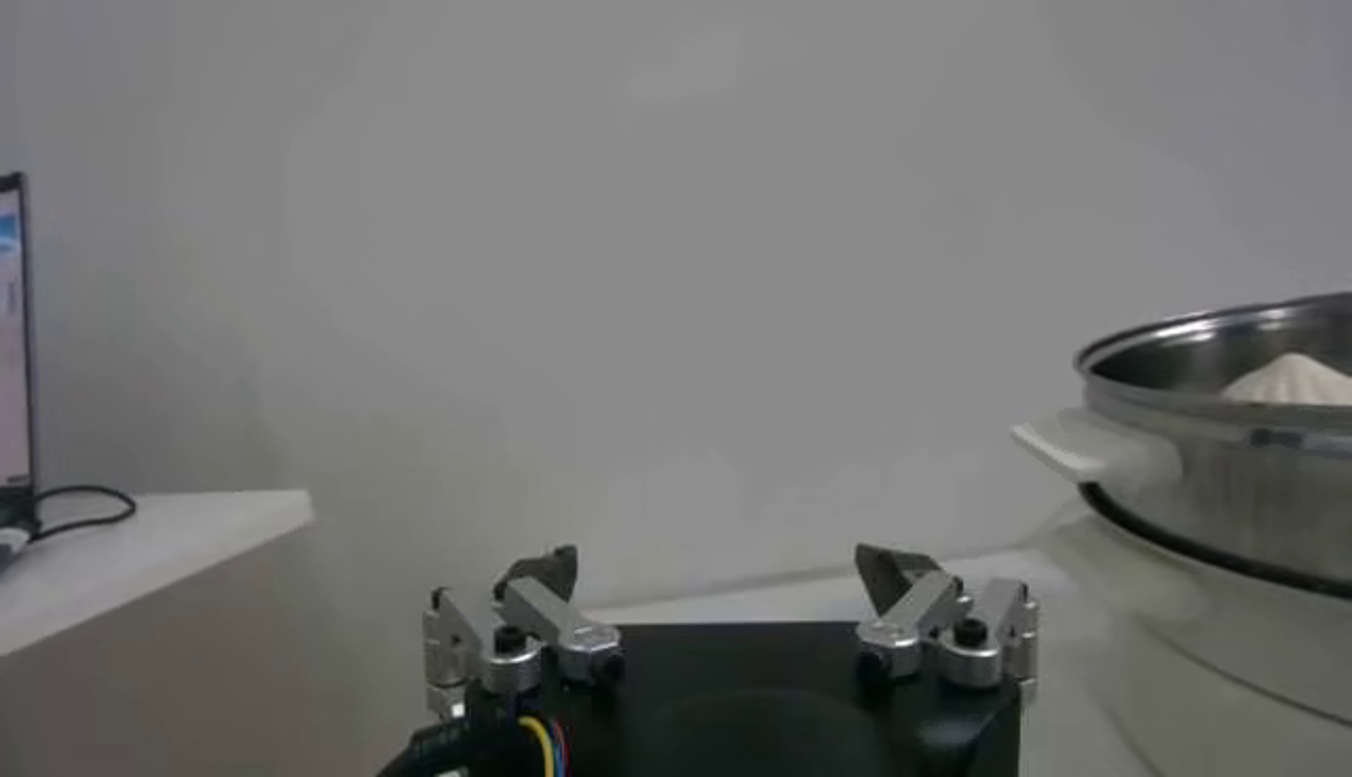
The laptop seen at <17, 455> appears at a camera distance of twenty inches.
